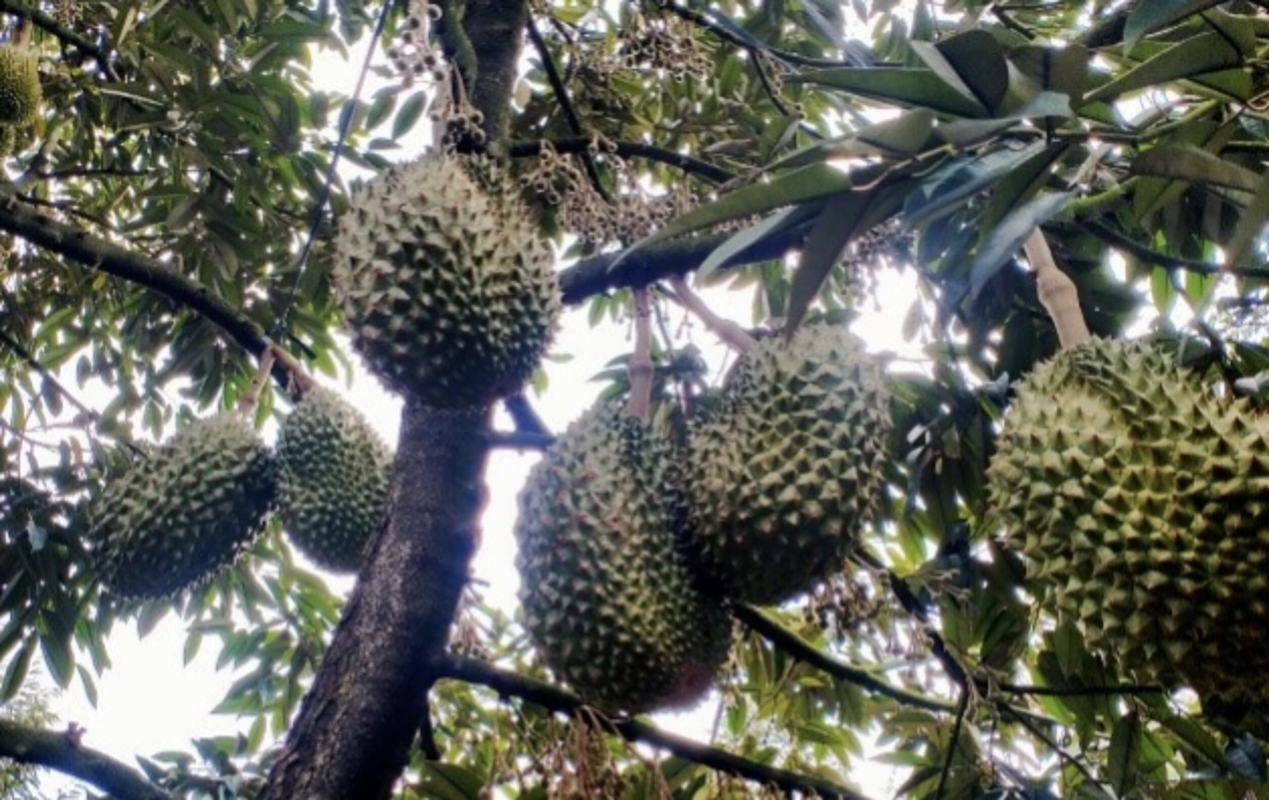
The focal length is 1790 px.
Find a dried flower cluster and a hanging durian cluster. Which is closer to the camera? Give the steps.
Dried flower cluster: pixel (595, 207), depth ≈ 174.6 cm
Hanging durian cluster: pixel (698, 520), depth ≈ 144.7 cm
Depths: 144.7 < 174.6
Closer to the camera: hanging durian cluster
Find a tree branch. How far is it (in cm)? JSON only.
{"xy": [665, 261], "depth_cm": 159.1}
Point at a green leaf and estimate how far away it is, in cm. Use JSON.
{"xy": [760, 201], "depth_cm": 102.8}
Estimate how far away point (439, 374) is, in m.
1.400
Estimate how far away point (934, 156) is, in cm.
106.4
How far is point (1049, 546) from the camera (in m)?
1.240
